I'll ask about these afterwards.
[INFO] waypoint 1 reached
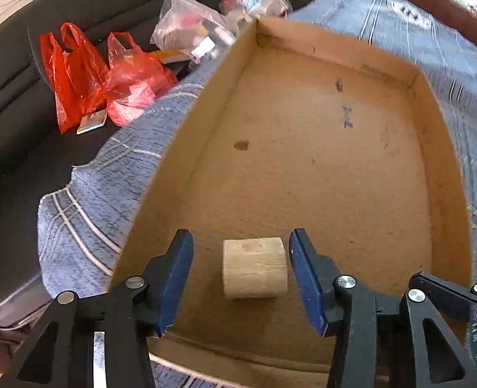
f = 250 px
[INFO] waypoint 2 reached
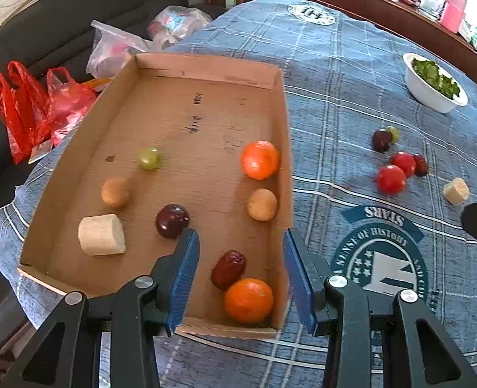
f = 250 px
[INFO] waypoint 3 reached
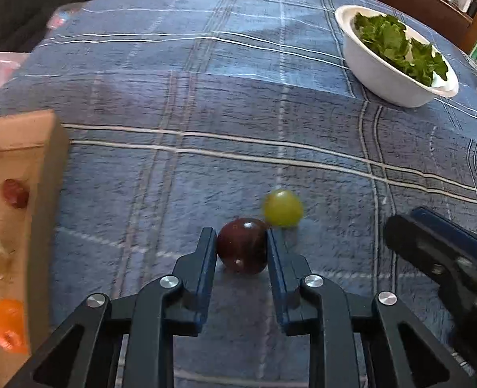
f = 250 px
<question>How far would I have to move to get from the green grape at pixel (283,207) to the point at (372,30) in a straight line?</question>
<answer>roughly 20.1 cm</answer>
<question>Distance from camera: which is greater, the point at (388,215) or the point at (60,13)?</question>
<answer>the point at (60,13)</answer>
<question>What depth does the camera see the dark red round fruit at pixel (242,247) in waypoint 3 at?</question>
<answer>roughly 11.8 cm</answer>
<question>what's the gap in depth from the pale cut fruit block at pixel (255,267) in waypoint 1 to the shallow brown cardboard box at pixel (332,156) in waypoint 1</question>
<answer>roughly 6.5 cm</answer>
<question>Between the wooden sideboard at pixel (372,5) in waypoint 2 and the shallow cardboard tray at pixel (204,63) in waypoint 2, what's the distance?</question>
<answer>roughly 76.8 cm</answer>
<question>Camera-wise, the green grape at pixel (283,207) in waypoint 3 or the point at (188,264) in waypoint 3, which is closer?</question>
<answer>the point at (188,264) in waypoint 3</answer>
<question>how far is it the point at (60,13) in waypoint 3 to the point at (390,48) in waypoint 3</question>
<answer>roughly 91.8 cm</answer>
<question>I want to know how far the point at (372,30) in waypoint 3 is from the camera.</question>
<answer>roughly 17.6 cm</answer>
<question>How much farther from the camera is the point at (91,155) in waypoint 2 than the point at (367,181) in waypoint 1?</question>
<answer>6.2 cm</answer>
